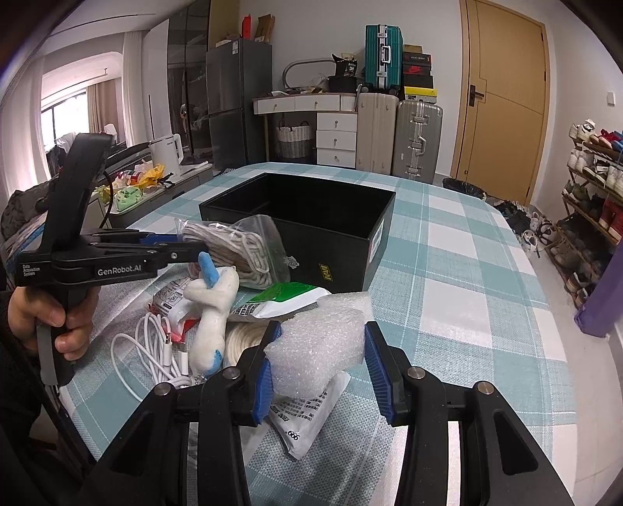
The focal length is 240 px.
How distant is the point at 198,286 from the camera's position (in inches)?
5.56

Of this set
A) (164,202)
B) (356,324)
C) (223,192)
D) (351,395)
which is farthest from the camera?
(164,202)

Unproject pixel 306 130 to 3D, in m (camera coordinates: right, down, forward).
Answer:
(-0.150, -1.228, 1.848)

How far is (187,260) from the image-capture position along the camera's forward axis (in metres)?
0.172

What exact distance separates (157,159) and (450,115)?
228.2cm

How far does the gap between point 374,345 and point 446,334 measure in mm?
129

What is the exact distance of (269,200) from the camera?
1.020 feet

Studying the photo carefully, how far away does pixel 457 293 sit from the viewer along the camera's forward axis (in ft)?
0.745

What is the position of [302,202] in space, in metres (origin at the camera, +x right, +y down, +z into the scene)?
(-0.026, -0.085, 0.293)

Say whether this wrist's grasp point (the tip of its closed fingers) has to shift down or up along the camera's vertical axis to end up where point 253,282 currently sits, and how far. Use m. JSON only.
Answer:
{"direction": "up", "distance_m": 0.025}

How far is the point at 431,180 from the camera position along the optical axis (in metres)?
1.659

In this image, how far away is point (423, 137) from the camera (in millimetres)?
1464

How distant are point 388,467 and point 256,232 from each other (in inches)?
7.79

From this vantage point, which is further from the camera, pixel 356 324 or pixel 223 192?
pixel 223 192

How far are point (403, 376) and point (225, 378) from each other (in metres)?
0.061

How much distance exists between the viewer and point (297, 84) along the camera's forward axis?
183.5 cm

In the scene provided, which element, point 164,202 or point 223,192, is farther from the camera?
point 164,202

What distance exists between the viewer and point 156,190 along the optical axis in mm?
795

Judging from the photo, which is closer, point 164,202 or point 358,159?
point 164,202

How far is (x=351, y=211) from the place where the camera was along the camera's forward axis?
0.273 m

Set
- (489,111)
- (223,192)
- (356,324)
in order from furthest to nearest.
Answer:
(489,111), (223,192), (356,324)

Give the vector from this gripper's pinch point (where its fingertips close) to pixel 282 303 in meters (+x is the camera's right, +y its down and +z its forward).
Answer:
(-0.026, -0.016, 0.012)

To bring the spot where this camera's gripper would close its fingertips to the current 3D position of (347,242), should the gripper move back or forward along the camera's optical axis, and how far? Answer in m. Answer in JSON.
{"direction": "forward", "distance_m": 0.039}

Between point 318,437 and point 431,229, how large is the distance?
0.321 meters

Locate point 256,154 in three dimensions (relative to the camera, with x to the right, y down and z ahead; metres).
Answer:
(-0.675, -1.170, 2.161)

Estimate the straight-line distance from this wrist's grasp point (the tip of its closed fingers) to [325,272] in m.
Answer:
0.071

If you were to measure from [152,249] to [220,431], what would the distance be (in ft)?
0.468
